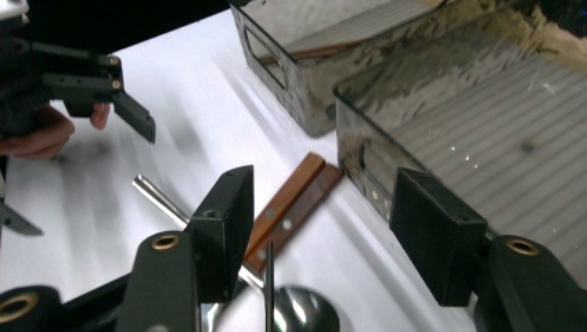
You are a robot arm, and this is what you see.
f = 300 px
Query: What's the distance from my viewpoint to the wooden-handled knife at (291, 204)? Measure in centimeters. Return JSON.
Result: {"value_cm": 21.7}
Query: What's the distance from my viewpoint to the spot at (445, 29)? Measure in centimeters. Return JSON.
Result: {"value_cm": 24.9}
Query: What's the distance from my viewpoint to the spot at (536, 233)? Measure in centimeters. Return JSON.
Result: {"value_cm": 19.1}
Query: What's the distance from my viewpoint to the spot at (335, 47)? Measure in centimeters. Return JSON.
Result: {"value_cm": 33.9}
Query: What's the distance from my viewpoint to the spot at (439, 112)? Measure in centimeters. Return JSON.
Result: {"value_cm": 26.5}
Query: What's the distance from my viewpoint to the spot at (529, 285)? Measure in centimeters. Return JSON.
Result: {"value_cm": 5.5}
